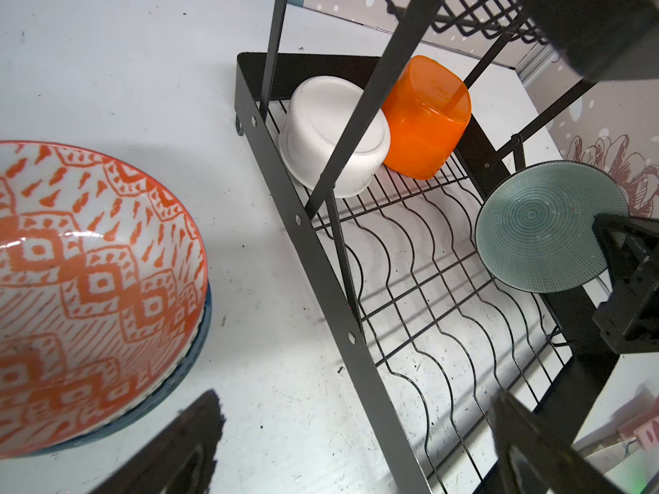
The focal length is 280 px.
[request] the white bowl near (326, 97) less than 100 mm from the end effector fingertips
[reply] no
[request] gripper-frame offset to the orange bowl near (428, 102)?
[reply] 79 mm right; 79 mm up; 248 mm forward
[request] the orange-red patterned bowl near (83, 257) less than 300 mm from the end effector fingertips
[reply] yes
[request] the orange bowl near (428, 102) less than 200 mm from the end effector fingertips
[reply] no
